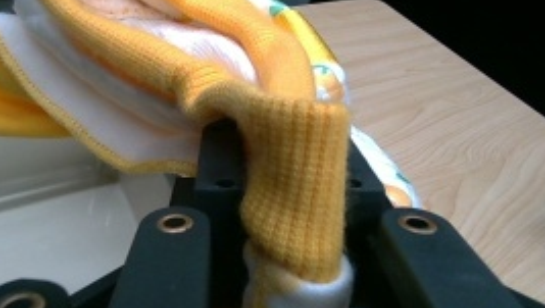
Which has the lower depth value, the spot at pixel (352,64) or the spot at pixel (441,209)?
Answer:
The spot at pixel (441,209) is closer.
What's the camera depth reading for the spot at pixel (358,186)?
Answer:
8.6 cm from the camera.
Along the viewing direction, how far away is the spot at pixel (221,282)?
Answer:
The spot at pixel (221,282) sits about 8.3 cm away.
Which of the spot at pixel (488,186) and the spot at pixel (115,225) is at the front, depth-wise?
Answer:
Pretty sure it's the spot at pixel (115,225).
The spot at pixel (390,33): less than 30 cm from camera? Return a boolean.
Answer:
False
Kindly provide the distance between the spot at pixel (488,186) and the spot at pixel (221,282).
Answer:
Just about 44.1 cm.
